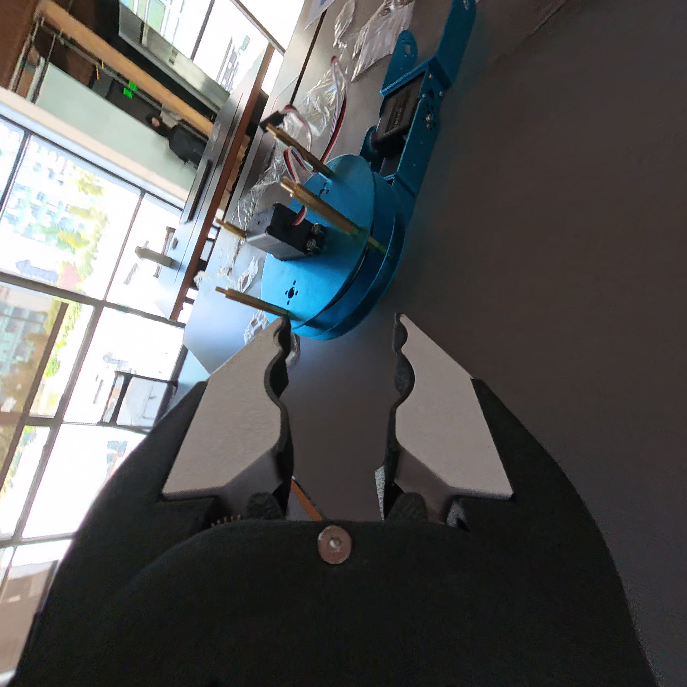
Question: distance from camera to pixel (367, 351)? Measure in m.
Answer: 0.21

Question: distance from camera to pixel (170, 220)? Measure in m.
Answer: 3.06

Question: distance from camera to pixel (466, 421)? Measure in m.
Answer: 0.08

